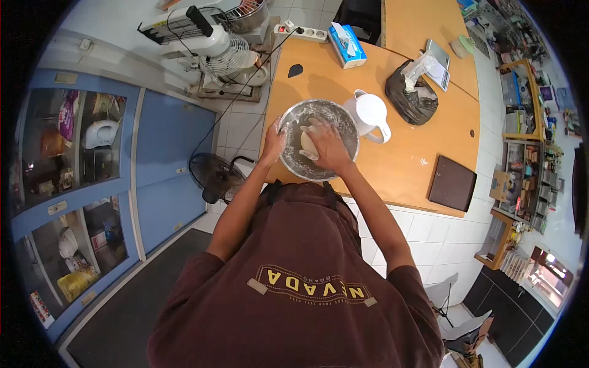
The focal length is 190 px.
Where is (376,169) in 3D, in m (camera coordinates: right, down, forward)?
(0.341, -0.093, 0.768)

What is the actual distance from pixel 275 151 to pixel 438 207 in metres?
0.85

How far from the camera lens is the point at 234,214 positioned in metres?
0.42

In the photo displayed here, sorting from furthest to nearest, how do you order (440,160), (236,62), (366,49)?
(236,62) → (440,160) → (366,49)

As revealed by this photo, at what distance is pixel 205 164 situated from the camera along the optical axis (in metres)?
1.24

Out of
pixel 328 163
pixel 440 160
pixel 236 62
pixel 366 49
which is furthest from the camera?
pixel 236 62

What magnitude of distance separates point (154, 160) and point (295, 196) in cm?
71.8

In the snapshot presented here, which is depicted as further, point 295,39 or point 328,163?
point 295,39

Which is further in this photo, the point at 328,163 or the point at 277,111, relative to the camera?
the point at 277,111

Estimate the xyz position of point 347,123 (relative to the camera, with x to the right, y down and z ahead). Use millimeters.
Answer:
(148, -205, 530)

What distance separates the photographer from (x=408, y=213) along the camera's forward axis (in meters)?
1.59

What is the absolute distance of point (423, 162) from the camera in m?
0.75

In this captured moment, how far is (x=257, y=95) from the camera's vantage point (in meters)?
1.28

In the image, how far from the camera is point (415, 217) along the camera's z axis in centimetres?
153.3

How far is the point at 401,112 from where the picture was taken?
0.68m

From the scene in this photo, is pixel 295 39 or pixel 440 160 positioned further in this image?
pixel 440 160

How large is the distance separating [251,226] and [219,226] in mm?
82

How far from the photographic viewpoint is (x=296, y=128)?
22.89 inches

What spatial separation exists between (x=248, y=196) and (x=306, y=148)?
24.5 cm

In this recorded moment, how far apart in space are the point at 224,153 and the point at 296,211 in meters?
1.26

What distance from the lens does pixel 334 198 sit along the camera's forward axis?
54.9 cm

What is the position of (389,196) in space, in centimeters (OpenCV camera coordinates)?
(41.0, 2.3, 78.4)

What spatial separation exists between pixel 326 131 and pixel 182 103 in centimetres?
90.1
